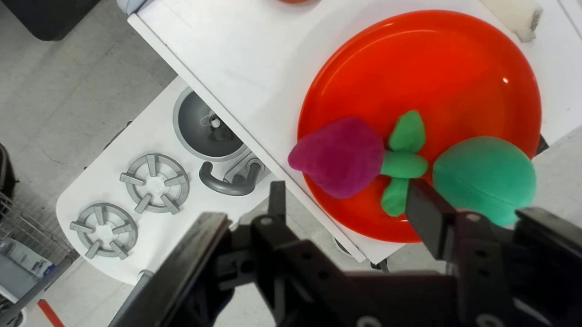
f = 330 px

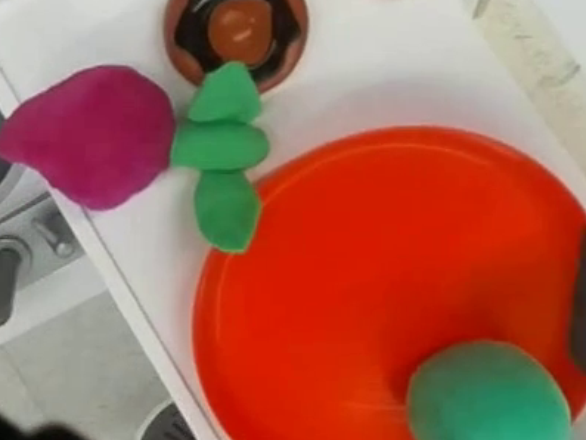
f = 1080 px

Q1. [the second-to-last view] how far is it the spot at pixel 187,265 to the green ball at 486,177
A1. 20.6 cm.

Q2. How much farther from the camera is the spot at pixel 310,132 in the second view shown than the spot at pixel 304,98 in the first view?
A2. 21.2 cm.

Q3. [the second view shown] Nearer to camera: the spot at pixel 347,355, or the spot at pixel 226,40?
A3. The spot at pixel 226,40.

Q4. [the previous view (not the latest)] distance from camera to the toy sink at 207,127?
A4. 70.7 cm.

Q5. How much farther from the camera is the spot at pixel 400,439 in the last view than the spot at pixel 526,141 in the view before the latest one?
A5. 27.4 cm.

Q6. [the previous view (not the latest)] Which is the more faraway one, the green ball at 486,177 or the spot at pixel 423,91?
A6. The spot at pixel 423,91.

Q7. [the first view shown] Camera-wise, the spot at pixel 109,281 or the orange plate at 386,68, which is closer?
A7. The orange plate at 386,68.

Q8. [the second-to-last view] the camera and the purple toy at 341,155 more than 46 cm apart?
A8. Nope.

